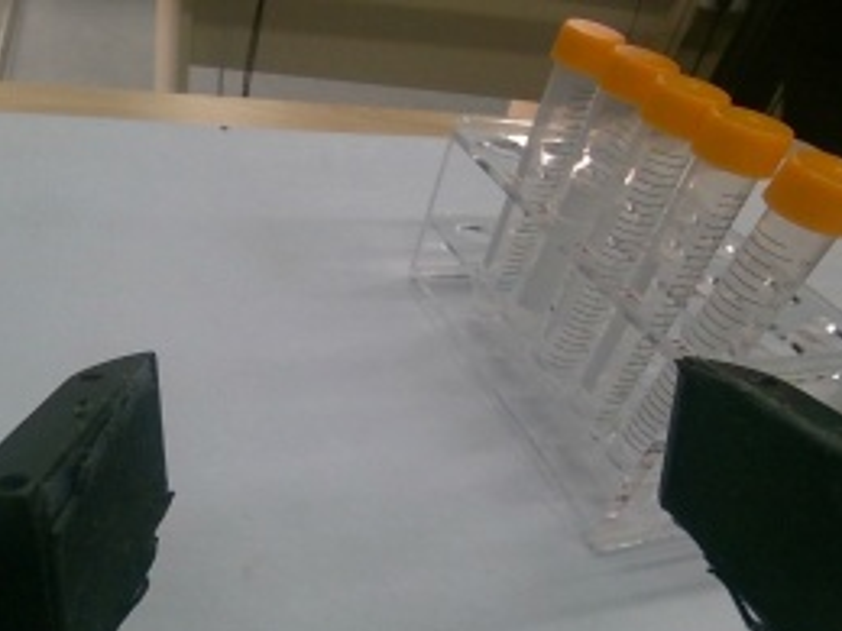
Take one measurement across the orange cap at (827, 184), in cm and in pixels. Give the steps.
Real size: about 1.7 cm
Opposite edges: (806, 227), (840, 160)
Apparent size = sqrt((840 - 806)^2 + (227 - 160)^2) = 75 px
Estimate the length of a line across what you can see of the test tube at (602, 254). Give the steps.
Real size: about 9.2 cm
Opposite edges: (541, 365), (698, 82)
Apparent size = sqrt((698 - 541)^2 + (365 - 82)^2) = 324 px
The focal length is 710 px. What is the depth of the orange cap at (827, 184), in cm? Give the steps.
Distance = focal length * real size / apparent size = 710 * 1.7 / 75 = 16.1 cm
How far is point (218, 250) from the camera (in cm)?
30.8
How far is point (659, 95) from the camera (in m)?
0.186
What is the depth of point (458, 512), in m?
0.221
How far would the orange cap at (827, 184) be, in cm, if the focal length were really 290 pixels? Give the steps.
Distance = focal length * real size / apparent size = 290 * 1.7 / 75 = 6.6 cm
